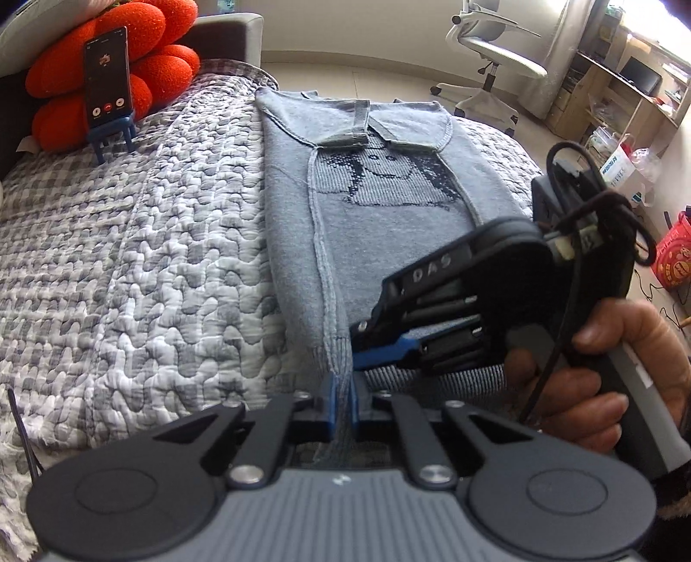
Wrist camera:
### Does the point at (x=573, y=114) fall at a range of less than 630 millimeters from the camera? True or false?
False

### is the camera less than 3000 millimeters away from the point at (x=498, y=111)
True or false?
True

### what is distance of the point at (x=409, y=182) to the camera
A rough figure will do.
About 338 millimeters

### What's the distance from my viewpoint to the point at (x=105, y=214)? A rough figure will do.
About 291 millimeters

